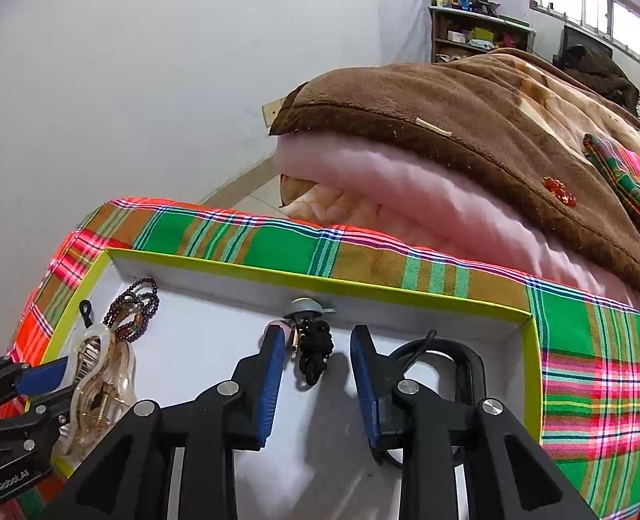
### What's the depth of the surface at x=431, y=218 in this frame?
25.9 cm

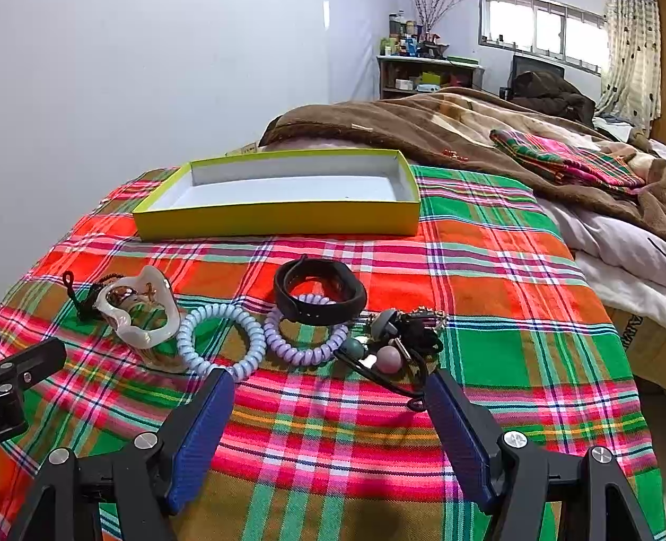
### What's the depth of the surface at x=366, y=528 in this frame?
10.3 cm

